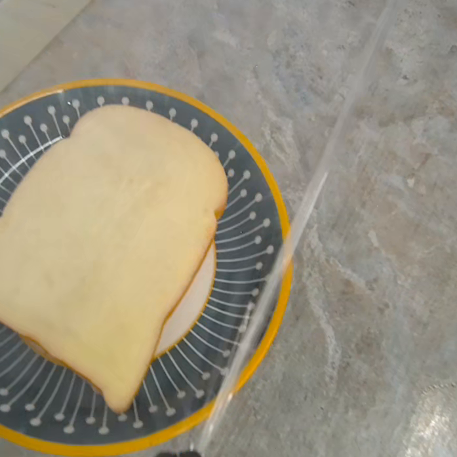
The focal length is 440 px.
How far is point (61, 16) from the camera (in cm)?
34.0
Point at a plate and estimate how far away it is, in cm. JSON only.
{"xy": [23, 397], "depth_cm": 20.7}
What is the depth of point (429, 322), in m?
0.264
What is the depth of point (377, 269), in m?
0.276
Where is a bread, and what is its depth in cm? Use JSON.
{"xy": [80, 268], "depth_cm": 22.2}
